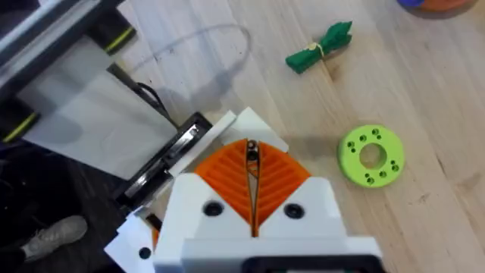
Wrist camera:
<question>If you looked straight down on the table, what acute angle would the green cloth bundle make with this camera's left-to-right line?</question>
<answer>32 deg</answer>
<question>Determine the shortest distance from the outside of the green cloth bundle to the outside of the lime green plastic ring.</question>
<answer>109 mm</answer>
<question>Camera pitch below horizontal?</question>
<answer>88 deg</answer>
